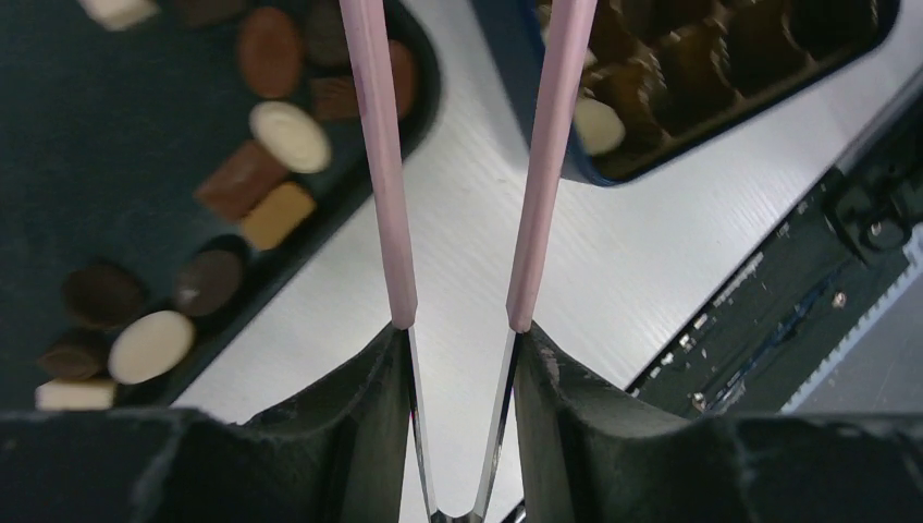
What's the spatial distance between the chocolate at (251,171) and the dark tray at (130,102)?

0.061 meters.

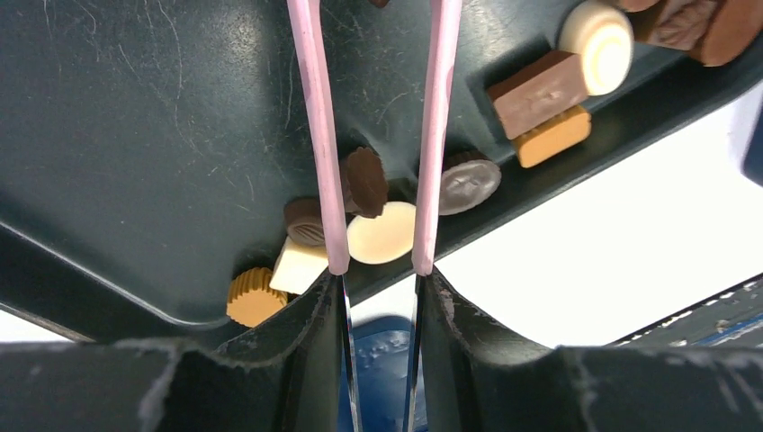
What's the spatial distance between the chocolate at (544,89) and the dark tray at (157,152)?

0.158 meters.

